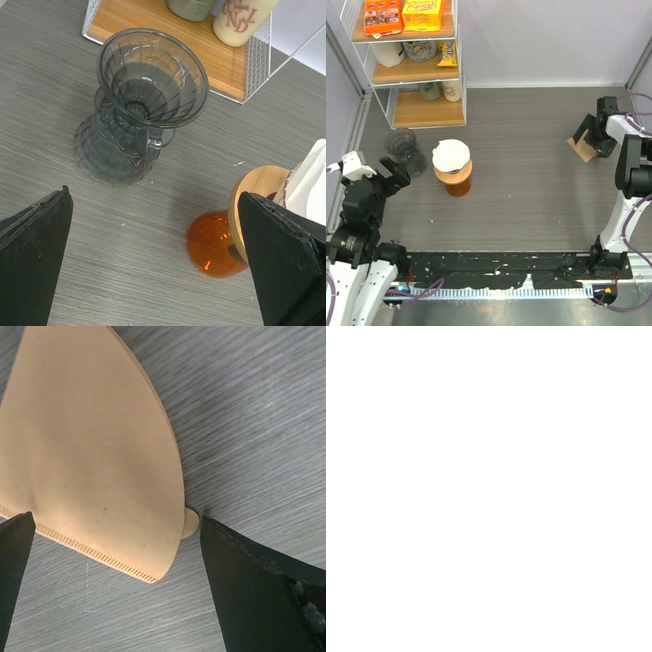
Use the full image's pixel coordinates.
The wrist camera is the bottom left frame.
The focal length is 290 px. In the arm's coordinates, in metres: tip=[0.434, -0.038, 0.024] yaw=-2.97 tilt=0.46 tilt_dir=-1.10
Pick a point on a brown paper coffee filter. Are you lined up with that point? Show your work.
Brown paper coffee filter: pixel (90, 441)
Where the gripper would land: (117, 515)
Offset right in the picture ≈ -0.013 m
Offset up in the picture ≈ 0.041 m
Picture right, in the arm's axes = (cos(yaw), sin(yaw)) = (cos(-2.97), sin(-2.97)) = (-0.985, -0.171)
Picture up, in the arm's axes = (-sin(yaw), cos(yaw)) = (0.171, -0.985)
Move = offset right × picture right + offset up × picture up = -0.013 × (-0.985, -0.171) + 0.041 × (0.171, -0.985) = (0.020, -0.038) m
Target = tip + move = (0.434, -0.038) + (0.020, -0.038) = (0.454, -0.076) m
Length of the move = √(0.020² + (-0.038)²) = 0.043 m
Lined up (within 0.02 m)? 0.043 ≥ 0.02, so no
